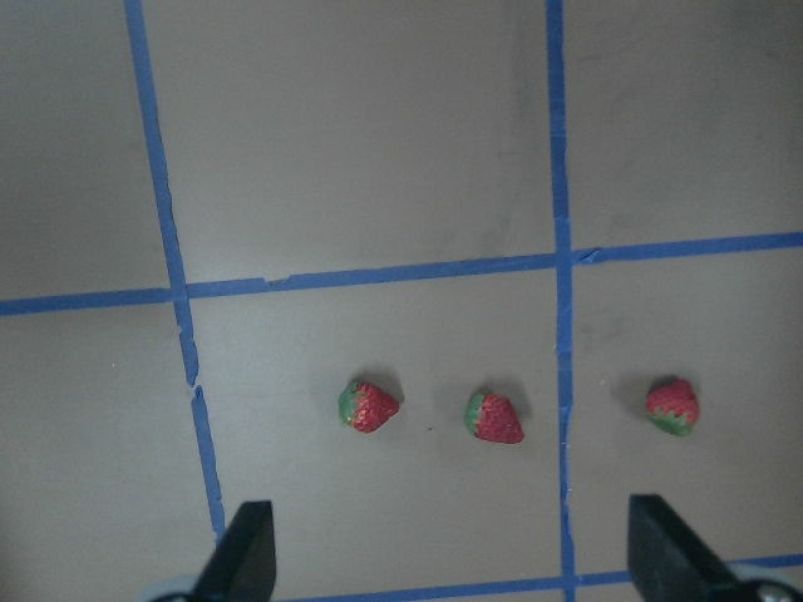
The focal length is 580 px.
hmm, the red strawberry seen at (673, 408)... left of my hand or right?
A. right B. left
A. right

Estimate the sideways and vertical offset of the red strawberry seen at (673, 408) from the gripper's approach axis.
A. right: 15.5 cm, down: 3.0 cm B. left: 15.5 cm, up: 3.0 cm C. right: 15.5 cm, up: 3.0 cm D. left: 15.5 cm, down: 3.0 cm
A. right: 15.5 cm, down: 3.0 cm

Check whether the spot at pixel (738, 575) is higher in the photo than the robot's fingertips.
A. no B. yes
A. no

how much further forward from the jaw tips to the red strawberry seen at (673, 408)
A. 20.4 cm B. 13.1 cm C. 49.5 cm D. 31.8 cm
A. 20.4 cm

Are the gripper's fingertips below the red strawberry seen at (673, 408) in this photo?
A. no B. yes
B. yes

